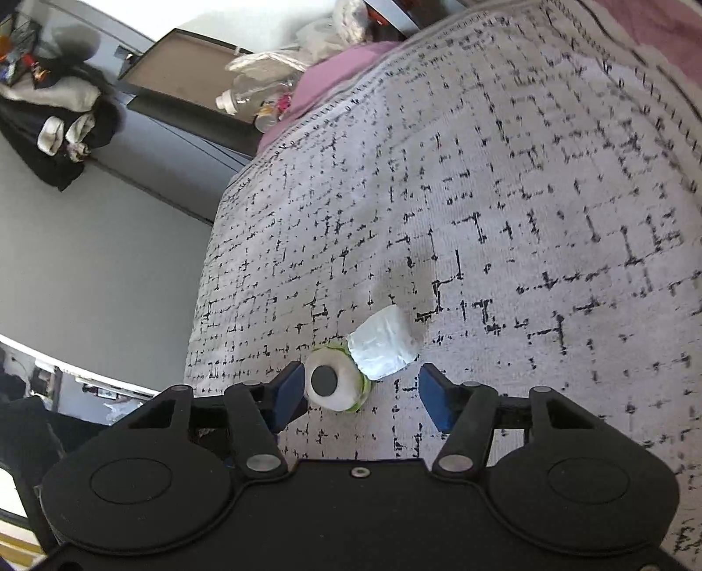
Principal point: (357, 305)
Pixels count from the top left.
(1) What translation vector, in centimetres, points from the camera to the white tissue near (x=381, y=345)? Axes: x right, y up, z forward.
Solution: 1.4, -3.7, 21.6
